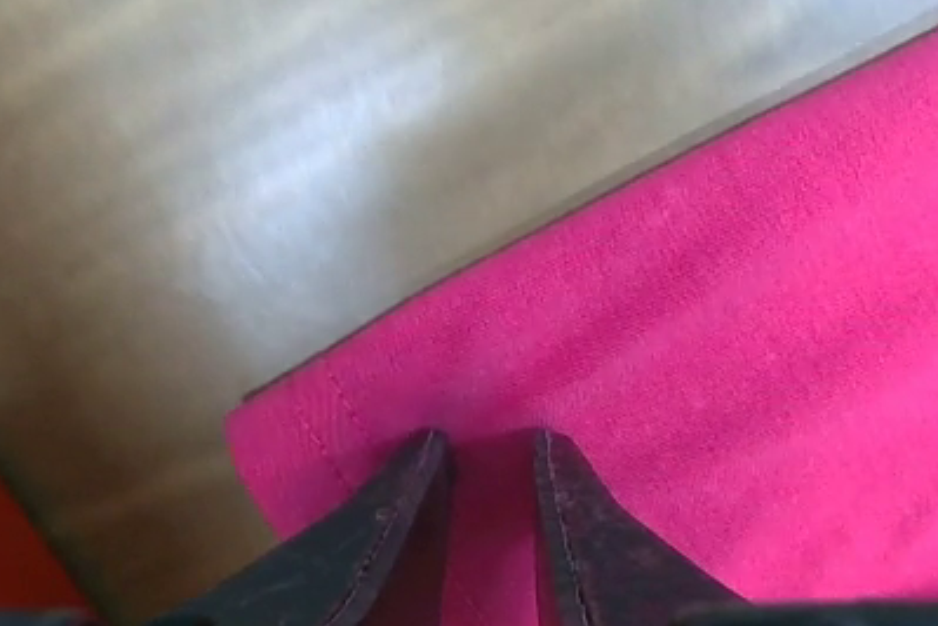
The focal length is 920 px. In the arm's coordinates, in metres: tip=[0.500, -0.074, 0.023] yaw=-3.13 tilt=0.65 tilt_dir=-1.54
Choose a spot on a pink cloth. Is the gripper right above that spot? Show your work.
Pink cloth: at (922, 340)
Where the gripper would land: (487, 447)
Error right in the picture ≈ 0.068 m
Error up in the picture ≈ 0.017 m
Picture right, in the arm's axes = (cos(yaw), sin(yaw)) = (cos(-3.13), sin(-3.13)) = (-1.000, -0.012)
Picture up, in the arm's axes = (-sin(yaw), cos(yaw)) = (0.012, -1.000)
Move = error right × picture right + error up × picture up = 0.068 × (-1.000, -0.012) + 0.017 × (0.012, -1.000) = (-0.068, -0.018) m
Goal = tip + move = (0.500, -0.074) + (-0.068, -0.018) = (0.432, -0.092) m
Length of the move = √((-0.068)² + (-0.018)²) = 0.070 m
Lined up (within 0.02 m)? 0.070 ≥ 0.02, so no
